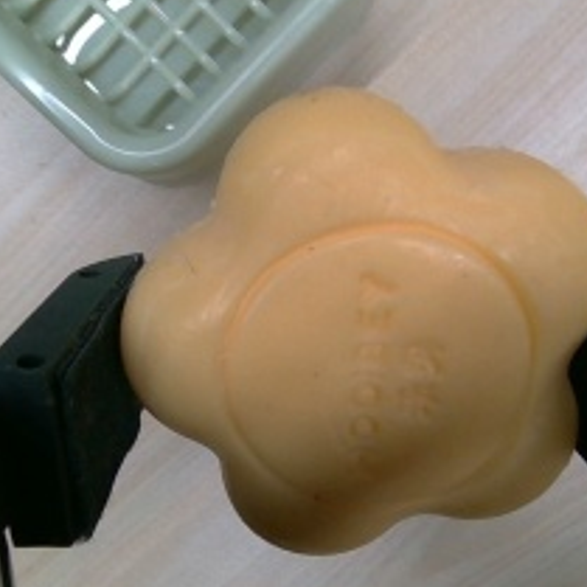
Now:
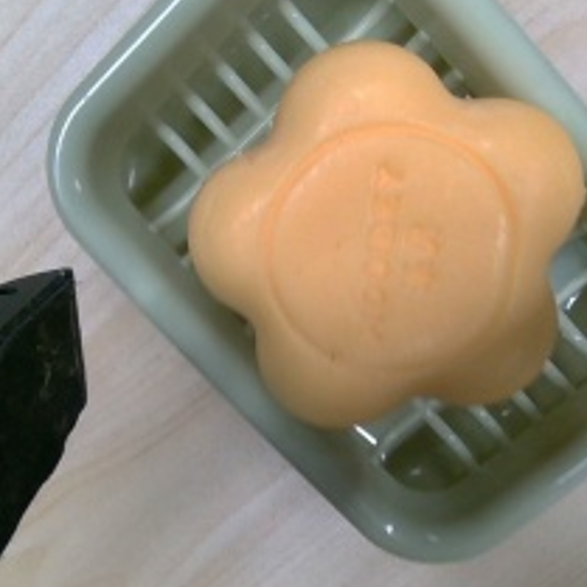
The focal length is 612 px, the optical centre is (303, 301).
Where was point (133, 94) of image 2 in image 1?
out of view
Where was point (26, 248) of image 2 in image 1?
out of view
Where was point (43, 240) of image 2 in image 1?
out of view
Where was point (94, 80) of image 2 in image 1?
out of view
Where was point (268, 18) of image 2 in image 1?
out of view
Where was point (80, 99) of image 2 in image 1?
out of view
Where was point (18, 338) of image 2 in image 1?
on the gripper
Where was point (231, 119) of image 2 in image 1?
out of view
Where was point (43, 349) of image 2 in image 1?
on the gripper
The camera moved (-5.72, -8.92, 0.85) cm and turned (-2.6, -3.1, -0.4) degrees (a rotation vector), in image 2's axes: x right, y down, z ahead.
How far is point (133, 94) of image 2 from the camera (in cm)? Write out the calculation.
Same point in image 1: out of view, so can't triangulate
Depth: about 11.4 cm
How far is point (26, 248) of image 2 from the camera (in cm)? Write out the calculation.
Same point in image 1: out of view, so can't triangulate
Depth: about 15.3 cm
